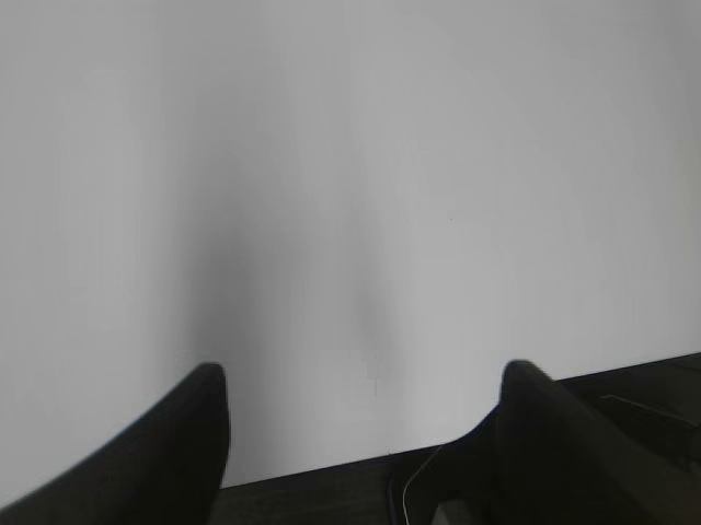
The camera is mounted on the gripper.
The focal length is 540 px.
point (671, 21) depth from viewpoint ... 0.373 m
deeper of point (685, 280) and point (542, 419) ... point (685, 280)
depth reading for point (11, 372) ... 0.339 m
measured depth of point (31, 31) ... 0.381 m
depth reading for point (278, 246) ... 0.350 m
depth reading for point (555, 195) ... 0.353 m
